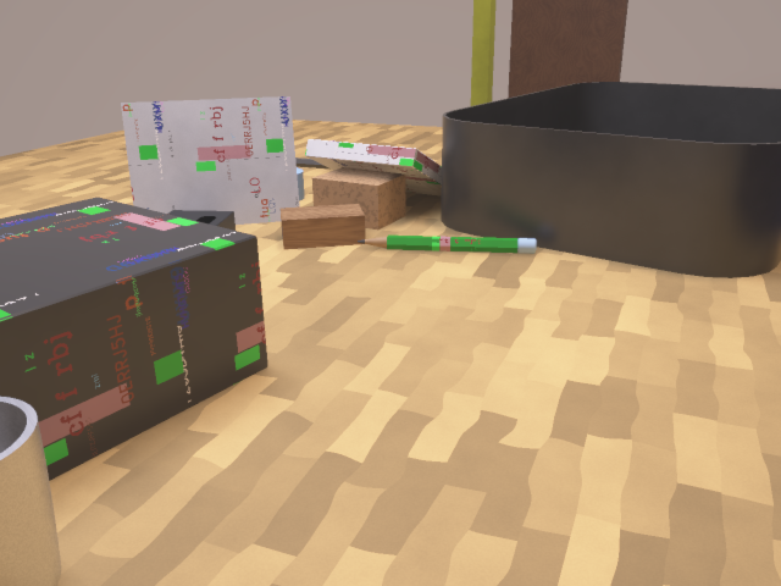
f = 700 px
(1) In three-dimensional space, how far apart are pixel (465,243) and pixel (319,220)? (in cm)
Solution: 11 cm
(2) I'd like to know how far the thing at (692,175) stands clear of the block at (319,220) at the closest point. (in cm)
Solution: 7 cm
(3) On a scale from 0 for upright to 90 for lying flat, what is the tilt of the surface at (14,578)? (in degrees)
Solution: 4 deg
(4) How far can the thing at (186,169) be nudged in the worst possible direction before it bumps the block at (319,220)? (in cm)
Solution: 4 cm
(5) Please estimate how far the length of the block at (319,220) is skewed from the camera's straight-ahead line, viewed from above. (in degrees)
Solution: 80 deg
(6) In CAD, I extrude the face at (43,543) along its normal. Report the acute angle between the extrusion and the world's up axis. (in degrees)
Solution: 86 deg
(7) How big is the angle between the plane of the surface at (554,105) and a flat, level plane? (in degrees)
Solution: 90 deg
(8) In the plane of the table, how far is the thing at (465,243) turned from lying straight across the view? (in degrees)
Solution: 7 deg
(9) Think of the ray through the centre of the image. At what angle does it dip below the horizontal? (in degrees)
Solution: 22 deg
